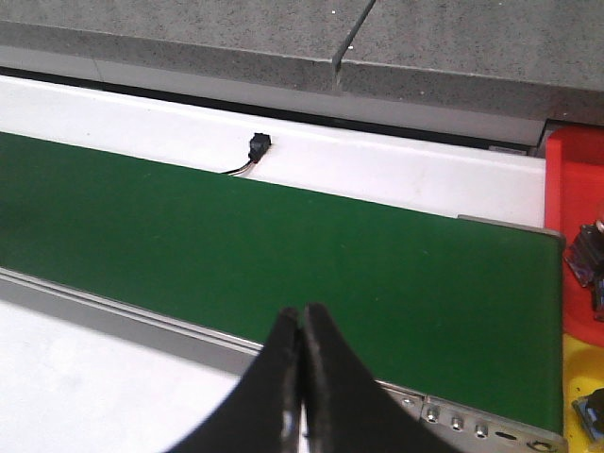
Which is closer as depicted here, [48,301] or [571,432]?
[571,432]

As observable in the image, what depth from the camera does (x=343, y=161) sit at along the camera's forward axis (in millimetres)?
533

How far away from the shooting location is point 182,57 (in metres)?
0.575

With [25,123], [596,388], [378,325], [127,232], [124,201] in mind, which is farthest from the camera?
[25,123]

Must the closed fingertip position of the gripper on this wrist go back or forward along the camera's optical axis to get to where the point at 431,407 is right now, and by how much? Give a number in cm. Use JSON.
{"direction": "forward", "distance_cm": 16.6}

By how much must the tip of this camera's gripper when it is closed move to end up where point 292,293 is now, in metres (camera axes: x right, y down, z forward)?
(-0.008, 0.025, 0.225)

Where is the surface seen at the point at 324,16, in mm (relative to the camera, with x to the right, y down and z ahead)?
(31, -243, 571)

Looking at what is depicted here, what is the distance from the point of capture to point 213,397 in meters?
0.367

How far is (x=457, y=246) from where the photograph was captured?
0.356 metres

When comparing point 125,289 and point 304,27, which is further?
point 304,27

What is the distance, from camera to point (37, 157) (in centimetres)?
47.9

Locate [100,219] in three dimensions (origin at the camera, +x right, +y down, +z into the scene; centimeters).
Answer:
(-17.4, 0.3, 41.1)

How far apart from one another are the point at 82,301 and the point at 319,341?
0.330 metres

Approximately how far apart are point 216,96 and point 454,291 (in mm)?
423

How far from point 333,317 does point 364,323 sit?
2.2 cm

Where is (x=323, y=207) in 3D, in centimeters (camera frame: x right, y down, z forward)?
(2.1, -0.7, 39.4)

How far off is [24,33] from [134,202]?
16.04 inches

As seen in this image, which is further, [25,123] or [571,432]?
[25,123]

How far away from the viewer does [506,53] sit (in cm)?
48.2

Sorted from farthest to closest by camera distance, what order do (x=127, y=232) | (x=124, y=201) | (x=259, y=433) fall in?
1. (x=124, y=201)
2. (x=127, y=232)
3. (x=259, y=433)

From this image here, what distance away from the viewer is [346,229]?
0.376 m

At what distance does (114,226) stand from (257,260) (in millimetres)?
135

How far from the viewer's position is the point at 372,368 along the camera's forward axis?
298 mm

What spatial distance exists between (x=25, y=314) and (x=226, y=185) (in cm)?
22.3

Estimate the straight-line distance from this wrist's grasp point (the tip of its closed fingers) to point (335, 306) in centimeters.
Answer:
21.8

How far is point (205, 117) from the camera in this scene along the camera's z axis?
2.026ft

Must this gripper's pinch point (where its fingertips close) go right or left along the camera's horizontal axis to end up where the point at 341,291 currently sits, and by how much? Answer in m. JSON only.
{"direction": "right", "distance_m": 0.028}
